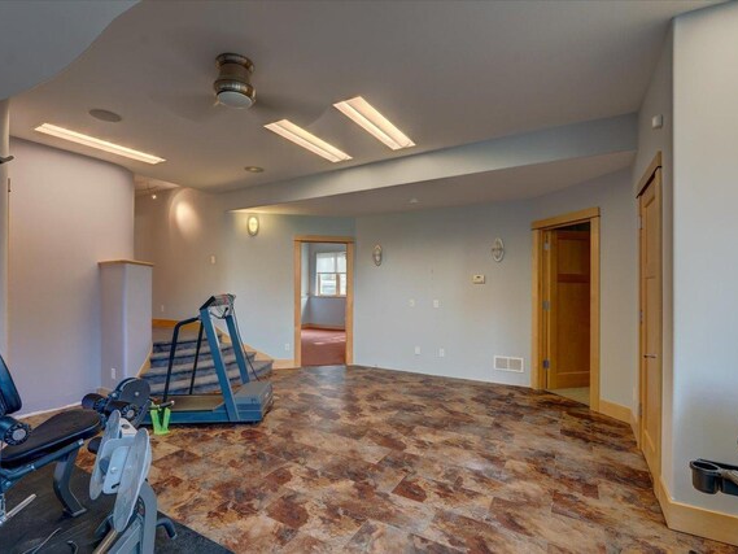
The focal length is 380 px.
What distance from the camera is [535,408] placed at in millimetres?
4317

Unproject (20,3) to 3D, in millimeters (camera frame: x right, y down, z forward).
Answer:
(-1333, -1044, 1435)

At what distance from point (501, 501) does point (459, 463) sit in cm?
52

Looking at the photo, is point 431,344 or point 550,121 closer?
point 550,121

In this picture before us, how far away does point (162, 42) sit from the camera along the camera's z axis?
7.21 feet

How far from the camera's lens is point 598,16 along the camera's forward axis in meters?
2.12

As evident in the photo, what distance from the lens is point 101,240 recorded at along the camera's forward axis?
4.54m

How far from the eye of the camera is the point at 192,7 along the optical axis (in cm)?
193

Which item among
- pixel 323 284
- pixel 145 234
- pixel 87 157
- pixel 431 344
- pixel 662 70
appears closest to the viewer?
pixel 662 70

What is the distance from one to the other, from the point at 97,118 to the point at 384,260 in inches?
164

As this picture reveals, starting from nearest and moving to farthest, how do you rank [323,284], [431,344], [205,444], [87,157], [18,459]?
1. [18,459]
2. [205,444]
3. [87,157]
4. [431,344]
5. [323,284]

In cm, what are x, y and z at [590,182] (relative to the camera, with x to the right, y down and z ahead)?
(243, -104, 426)

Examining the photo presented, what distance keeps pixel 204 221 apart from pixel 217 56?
449 centimetres

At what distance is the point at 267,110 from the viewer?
9.52ft

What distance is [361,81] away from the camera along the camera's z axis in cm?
270

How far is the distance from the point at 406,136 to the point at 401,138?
67 mm

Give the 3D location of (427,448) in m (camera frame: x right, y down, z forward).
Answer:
(0.49, 1.44, 3.24)

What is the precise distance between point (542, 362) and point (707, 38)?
3.81m

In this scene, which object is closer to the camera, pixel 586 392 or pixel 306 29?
pixel 306 29

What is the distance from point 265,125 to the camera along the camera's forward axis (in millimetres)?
3399

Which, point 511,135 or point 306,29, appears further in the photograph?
point 511,135

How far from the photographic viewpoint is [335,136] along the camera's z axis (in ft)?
12.2

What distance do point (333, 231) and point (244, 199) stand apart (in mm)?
1543
